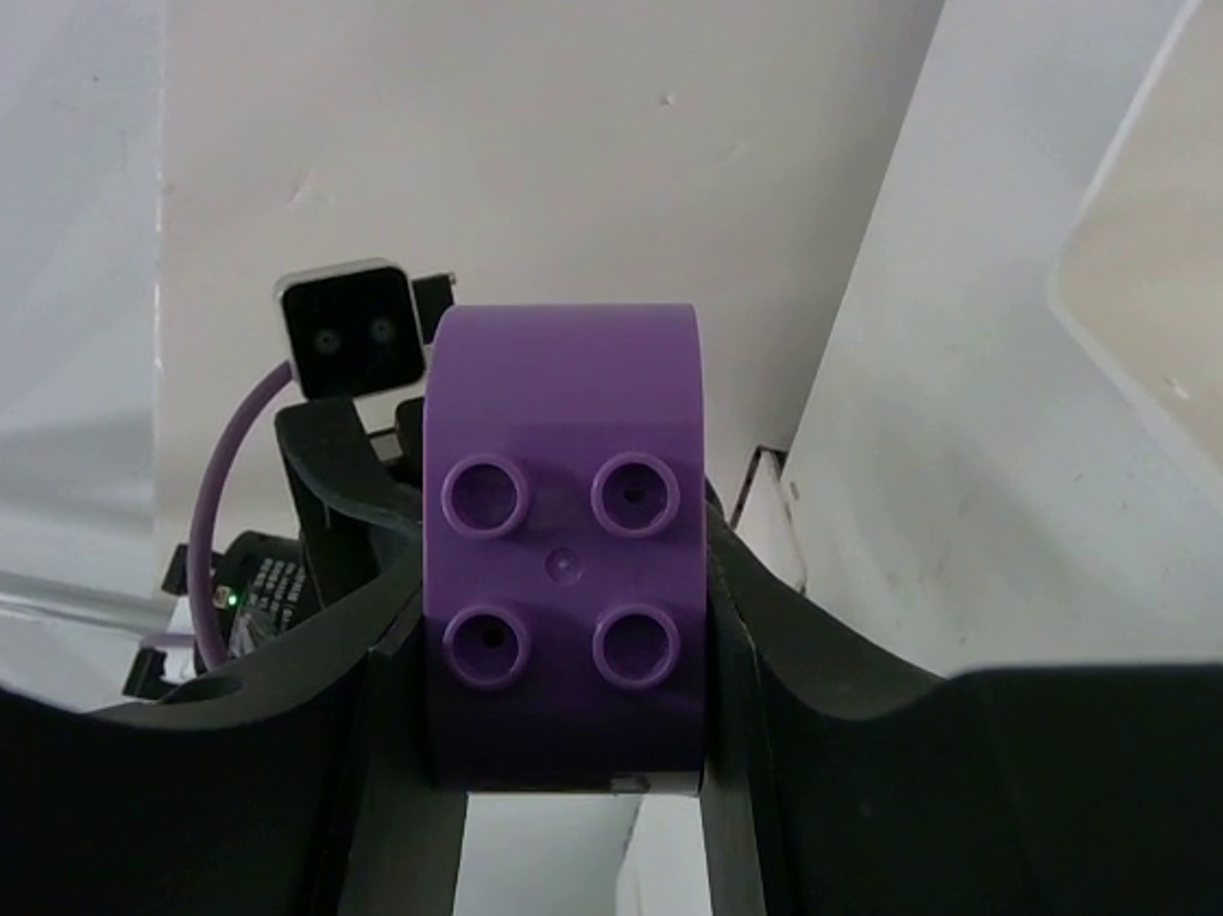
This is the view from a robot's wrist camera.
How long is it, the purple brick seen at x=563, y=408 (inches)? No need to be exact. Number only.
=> 2
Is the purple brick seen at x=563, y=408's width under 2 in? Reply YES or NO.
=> YES
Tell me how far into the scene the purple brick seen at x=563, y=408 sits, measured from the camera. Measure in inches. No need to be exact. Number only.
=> 4
